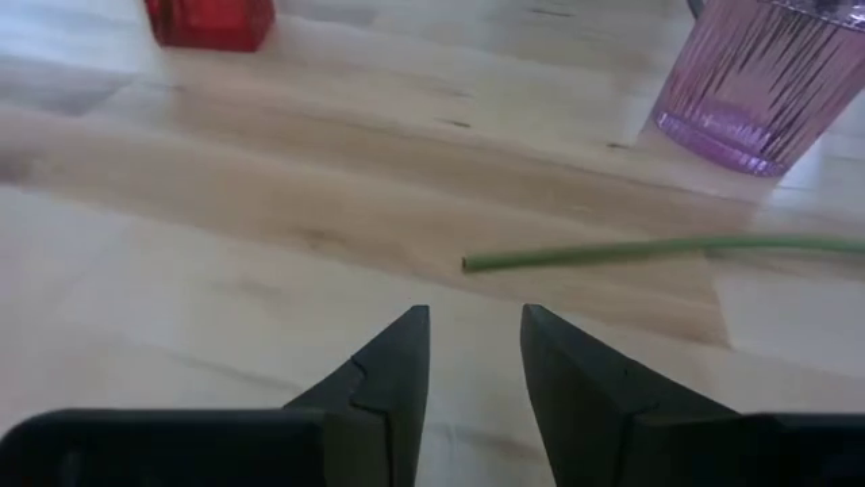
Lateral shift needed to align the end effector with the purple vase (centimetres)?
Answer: right by 12.7
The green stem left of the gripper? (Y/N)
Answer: N
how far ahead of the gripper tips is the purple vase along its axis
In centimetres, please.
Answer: 9.8
